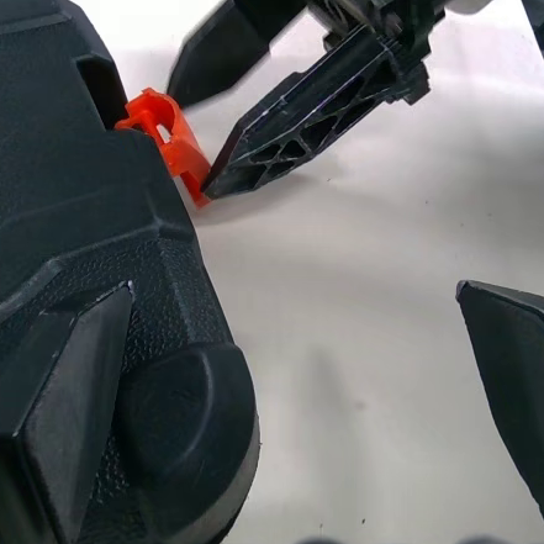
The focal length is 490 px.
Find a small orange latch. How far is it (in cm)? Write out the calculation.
Location: (152, 110)
Opposite edges: (131, 101), (208, 175)
Apparent size = √((208 - 131)² + (175 - 101)²) = 107 px
Real size ≈ 3.5 cm
Distance from the camera = focal length · real size / apparent size = 490 · 3.5 / 107 = 16.0 cm
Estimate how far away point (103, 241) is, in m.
0.111
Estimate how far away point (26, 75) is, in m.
0.141
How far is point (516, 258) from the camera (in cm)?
19.3
